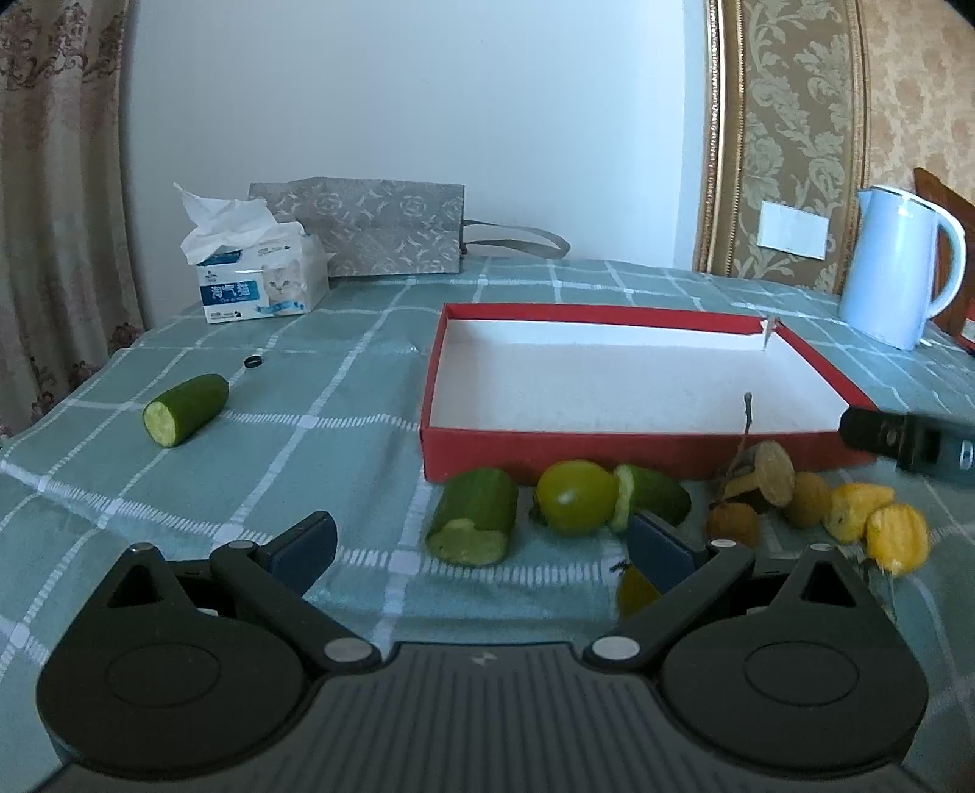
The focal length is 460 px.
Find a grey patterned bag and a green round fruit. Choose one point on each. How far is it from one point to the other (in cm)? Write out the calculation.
Grey patterned bag: pixel (381, 227), depth ≈ 53.7 cm
Green round fruit: pixel (577, 494), depth ≈ 19.1 cm
Gap across the image ≈ 31.5 cm
Depth gap = 53.7 - 19.1 = 34.6 cm
Distance = sqrt(gap across the image^2 + depth gap^2) = sqrt(31.5^2 + 34.6^2) = 46.8 cm
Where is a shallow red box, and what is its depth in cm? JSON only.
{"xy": [529, 387], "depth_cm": 31.6}
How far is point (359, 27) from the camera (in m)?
0.62
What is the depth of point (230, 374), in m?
0.33
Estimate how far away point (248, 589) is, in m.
0.07
